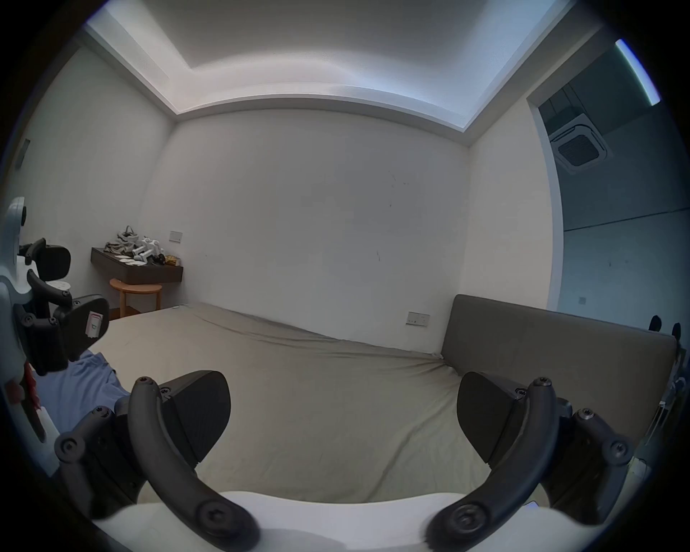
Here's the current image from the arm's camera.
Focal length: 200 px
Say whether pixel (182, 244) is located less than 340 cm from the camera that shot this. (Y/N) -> Y.
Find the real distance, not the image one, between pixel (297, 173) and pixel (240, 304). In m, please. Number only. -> 1.11
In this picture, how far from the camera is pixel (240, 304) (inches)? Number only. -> 57
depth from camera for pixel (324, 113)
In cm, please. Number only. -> 142
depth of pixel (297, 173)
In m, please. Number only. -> 1.43
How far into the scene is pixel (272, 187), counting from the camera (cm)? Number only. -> 143
